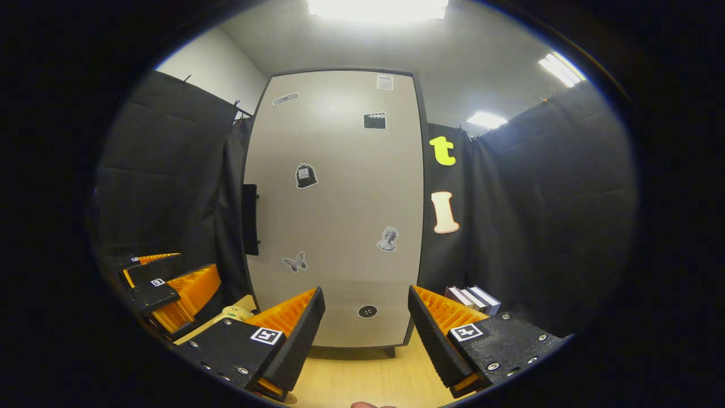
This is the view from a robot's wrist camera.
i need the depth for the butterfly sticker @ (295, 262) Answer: 0.282 m
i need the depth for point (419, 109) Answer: 0.283 m
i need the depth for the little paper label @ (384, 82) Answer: 0.277 m
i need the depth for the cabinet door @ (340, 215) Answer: 0.284 m
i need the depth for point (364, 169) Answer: 0.282 m
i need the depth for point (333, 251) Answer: 0.285 m
